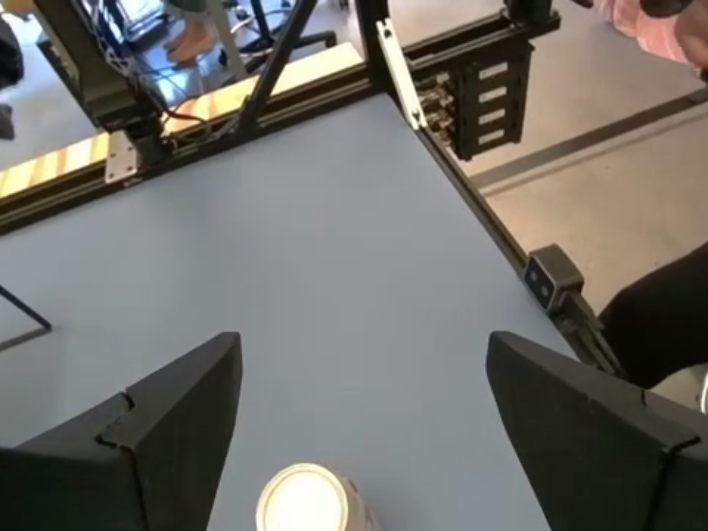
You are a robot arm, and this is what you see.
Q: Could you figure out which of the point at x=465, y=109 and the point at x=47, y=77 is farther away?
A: The point at x=47, y=77, I'd say.
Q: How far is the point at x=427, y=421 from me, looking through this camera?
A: Approximately 416 mm.
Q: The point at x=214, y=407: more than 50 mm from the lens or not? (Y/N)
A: Y.
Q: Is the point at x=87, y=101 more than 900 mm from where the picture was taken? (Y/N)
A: N.
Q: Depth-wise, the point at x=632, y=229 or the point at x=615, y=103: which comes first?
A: The point at x=632, y=229 is closer.
